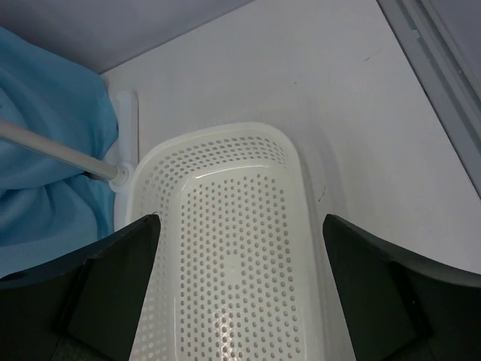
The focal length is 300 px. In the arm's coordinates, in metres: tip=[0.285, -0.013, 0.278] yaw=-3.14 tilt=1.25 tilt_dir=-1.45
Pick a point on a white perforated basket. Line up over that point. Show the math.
White perforated basket: at (233, 295)
Going straight down, the gripper lands at: (310, 265)
Gap right in the picture ≈ -0.107 m
Gap up in the picture ≈ -0.035 m
Picture right, in the arm's axes = (cos(yaw), sin(yaw)) = (cos(-3.14), sin(-3.14)) = (-1.000, -0.002)
Picture up, in the arm's axes = (-sin(yaw), cos(yaw)) = (0.002, -1.000)
Move = gap right × picture right + gap up × picture up = -0.107 × (-1.000, -0.002) + (-0.035) × (0.002, -1.000) = (0.107, 0.035) m
Target = tip + move = (0.285, -0.013) + (0.107, 0.035) = (0.392, 0.022) m
Length of the move = √(0.107² + 0.035²) = 0.113 m
Already lined up (within 0.02 m)? 0.113 ≥ 0.02, so no
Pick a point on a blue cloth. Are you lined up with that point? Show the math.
Blue cloth: at (55, 210)
Going straight down, the gripper lands at: (310, 265)
Gap right in the picture ≈ -0.366 m
Gap up in the picture ≈ 0.087 m
Picture right, in the arm's axes = (cos(yaw), sin(yaw)) = (cos(-3.14), sin(-3.14)) = (-1.000, -0.002)
Picture up, in the arm's axes = (-sin(yaw), cos(yaw)) = (0.002, -1.000)
Move = gap right × picture right + gap up × picture up = -0.366 × (-1.000, -0.002) + 0.087 × (0.002, -1.000) = (0.366, -0.086) m
Target = tip + move = (0.285, -0.013) + (0.366, -0.086) = (0.651, -0.099) m
Length of the move = √(0.366² + (-0.086)²) = 0.376 m
Lined up (within 0.02 m)? 0.376 ≥ 0.02, so no
